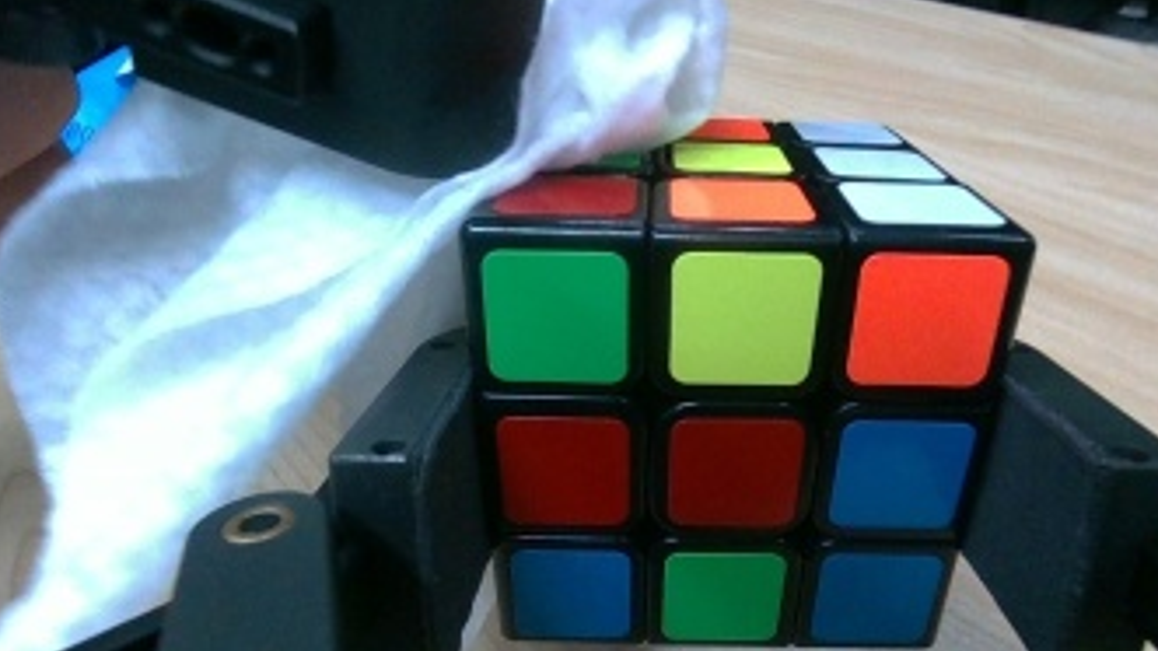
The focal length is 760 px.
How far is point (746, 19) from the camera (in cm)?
43.8
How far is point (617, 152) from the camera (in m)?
0.097
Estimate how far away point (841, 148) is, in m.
0.101
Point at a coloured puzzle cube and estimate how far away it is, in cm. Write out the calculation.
Position in the image: (750, 285)
Endpoints: (478, 377), (996, 387)
Span in pixels = sqrt((996 - 478)^2 + (387 - 377)^2) = 518 px
Actual span: about 5.7 cm
Depth = focal length * actual span / span in pixels = 760 * 5.7 / 518 = 8.4 cm
